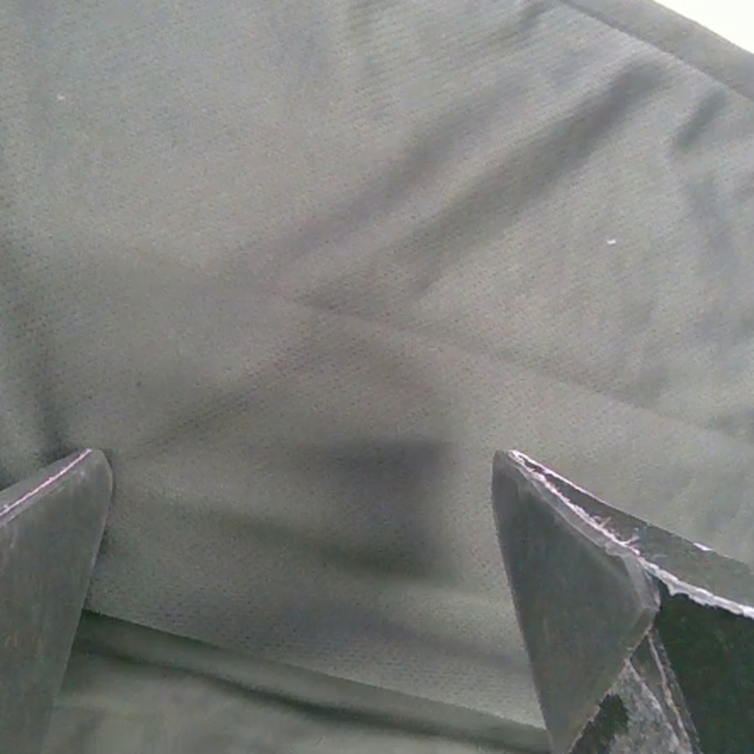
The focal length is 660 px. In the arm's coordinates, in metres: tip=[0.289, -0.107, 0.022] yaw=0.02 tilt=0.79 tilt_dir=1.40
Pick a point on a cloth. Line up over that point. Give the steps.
Cloth: pixel (306, 228)
Going straight down, the gripper lands at: (290, 456)
Offset right in the image ~ 0.004 m
Offset up in the image ~ 0.054 m
Image right, in the arm's axes = (cos(yaw), sin(yaw)) = (cos(0.02), sin(0.02)) = (1.000, 0.020)
Image up, in the arm's axes = (-sin(yaw), cos(yaw)) = (-0.020, 1.000)
Move = offset right * image right + offset up * image up = 0.004 * (1.000, 0.020) + 0.054 * (-0.020, 1.000) = (0.003, 0.054) m
New position = tip + move = (0.289, -0.107) + (0.003, 0.054) = (0.292, -0.053) m
Distance to move = sqrt(0.003**2 + 0.054**2) = 0.054 m
Lined up to begin with (within 0.02 m)? 0.054 >= 0.02, so no
